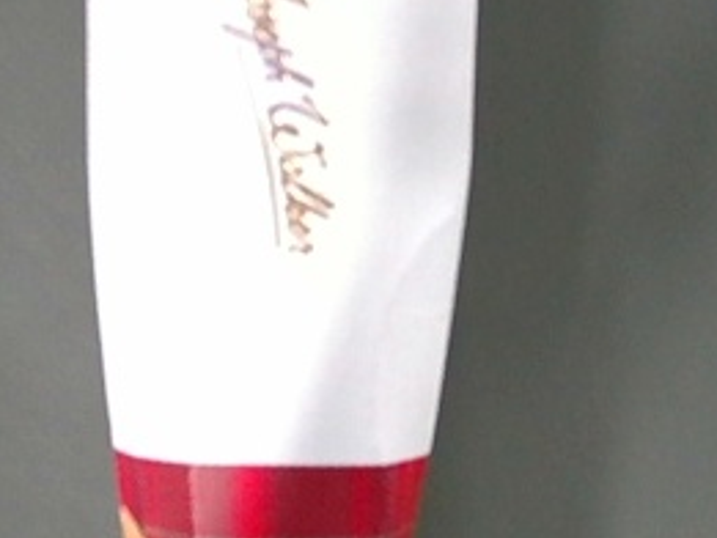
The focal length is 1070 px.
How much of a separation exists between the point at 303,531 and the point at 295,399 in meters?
0.014

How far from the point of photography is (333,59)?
99mm

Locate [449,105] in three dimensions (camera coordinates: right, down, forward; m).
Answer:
(0.009, -0.016, 0.102)

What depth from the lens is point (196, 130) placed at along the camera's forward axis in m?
0.100

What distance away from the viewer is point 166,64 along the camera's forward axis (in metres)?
0.099

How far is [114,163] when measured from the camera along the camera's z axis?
0.102 meters

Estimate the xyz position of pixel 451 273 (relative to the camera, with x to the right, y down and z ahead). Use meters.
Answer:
(0.009, 0.000, 0.107)

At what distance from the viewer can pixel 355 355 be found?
0.104 metres

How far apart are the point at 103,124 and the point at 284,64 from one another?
0.061 ft

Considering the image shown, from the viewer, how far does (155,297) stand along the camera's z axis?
10.3 centimetres

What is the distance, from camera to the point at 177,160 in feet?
0.329

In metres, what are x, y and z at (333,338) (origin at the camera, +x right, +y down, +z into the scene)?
(-0.002, 0.007, 0.104)

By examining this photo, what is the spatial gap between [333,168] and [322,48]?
0.011m

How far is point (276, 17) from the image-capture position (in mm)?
98

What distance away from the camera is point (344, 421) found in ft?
0.348
